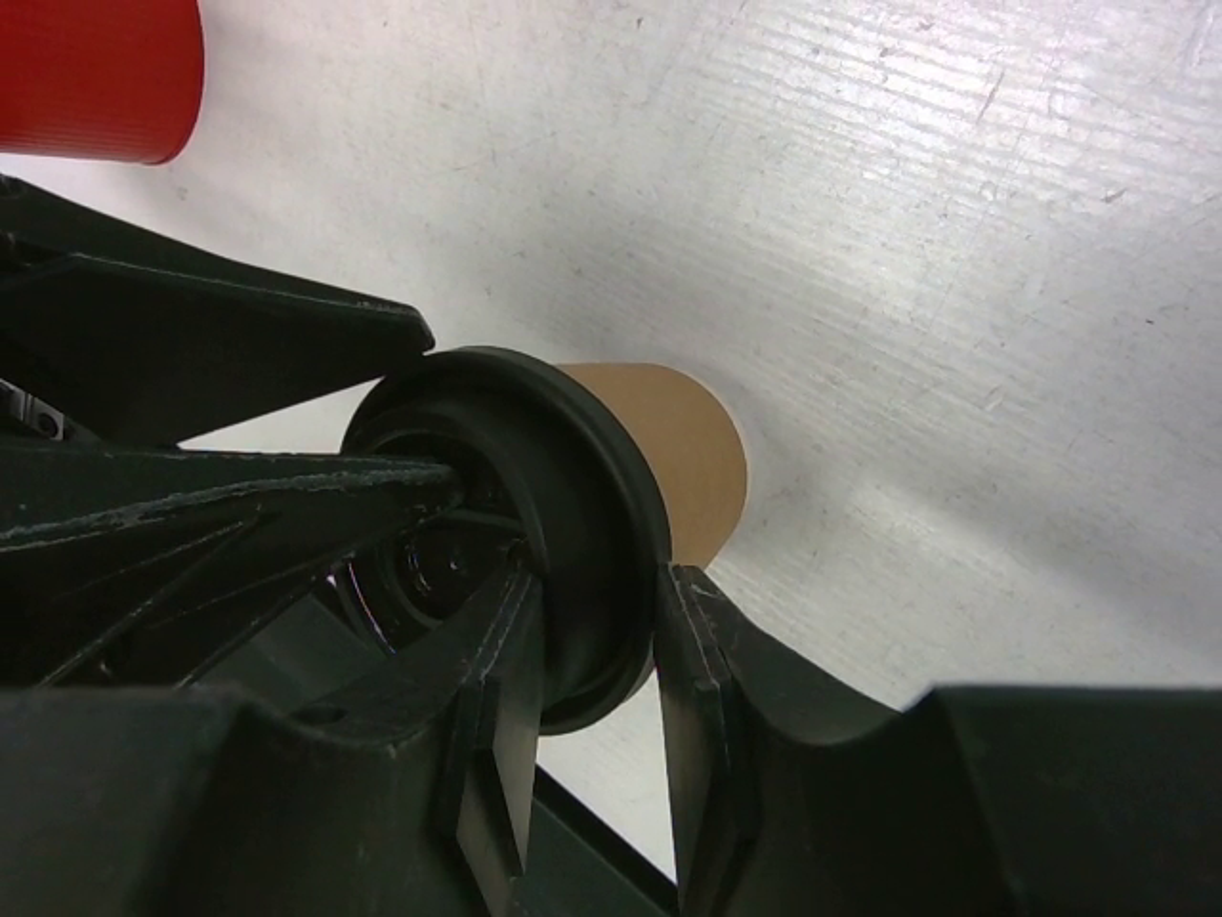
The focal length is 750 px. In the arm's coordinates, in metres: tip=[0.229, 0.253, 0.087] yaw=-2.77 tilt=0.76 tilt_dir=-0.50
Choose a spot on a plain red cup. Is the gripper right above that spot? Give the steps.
Plain red cup: pixel (100, 75)
Where the gripper would land: (679, 492)
Offset right in the image ≈ -0.274 m
Offset up in the image ≈ 0.117 m
Image right, in the arm's axes = (cos(yaw), sin(yaw)) = (cos(-2.77), sin(-2.77)) = (-0.932, -0.363)
Image up, in the arm's axes = (-sin(yaw), cos(yaw)) = (0.363, -0.932)
Move = offset right * image right + offset up * image up = -0.274 * (-0.932, -0.363) + 0.117 * (0.363, -0.932) = (0.298, -0.010) m
New position = tip + move = (0.229, 0.253) + (0.298, -0.010) = (0.527, 0.243) m
Length of the move = sqrt(0.298^2 + (-0.010)^2) = 0.298 m
Lined up (within 0.02 m)? 0.298 >= 0.02, so no
